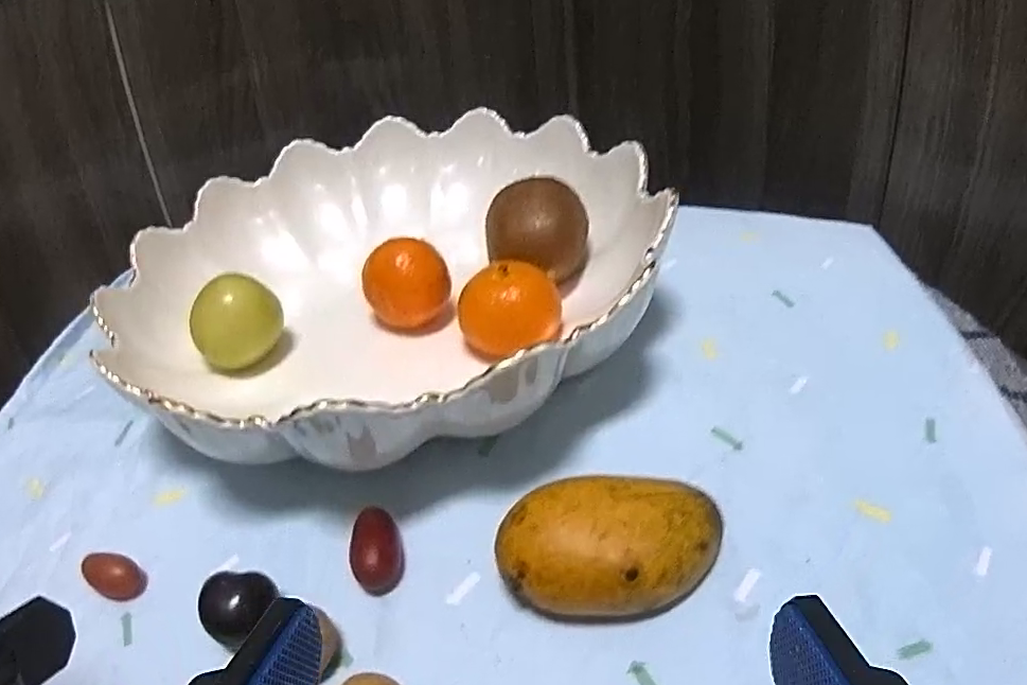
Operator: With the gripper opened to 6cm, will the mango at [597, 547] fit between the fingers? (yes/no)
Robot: yes
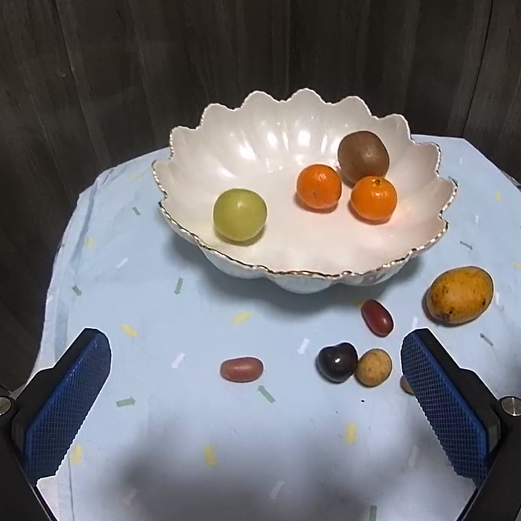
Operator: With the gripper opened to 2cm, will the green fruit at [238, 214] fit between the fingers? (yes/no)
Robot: no
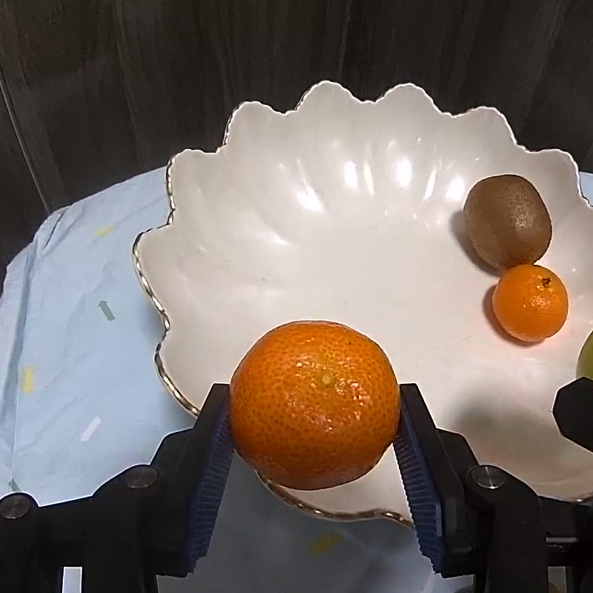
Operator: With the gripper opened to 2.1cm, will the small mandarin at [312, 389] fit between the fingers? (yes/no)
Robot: no
